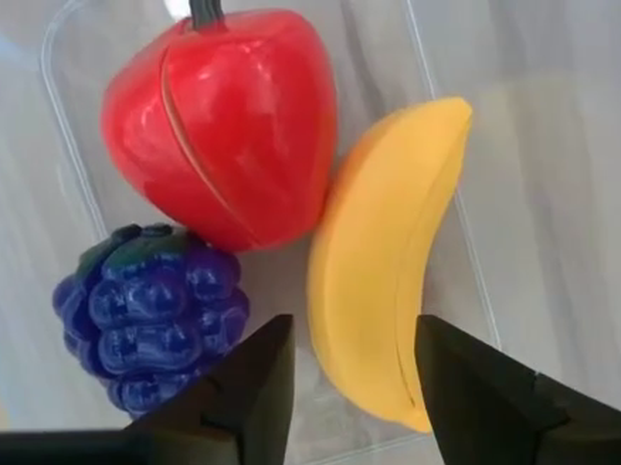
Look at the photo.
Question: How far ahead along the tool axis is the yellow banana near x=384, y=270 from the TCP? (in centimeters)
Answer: 2 centimeters.

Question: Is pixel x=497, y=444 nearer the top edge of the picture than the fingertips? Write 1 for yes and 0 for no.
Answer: 0.

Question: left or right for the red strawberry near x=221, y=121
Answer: Left.

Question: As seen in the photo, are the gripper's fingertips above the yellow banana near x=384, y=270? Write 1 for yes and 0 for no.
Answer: 0.

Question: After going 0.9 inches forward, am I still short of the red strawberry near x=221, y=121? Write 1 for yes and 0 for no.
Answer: 0

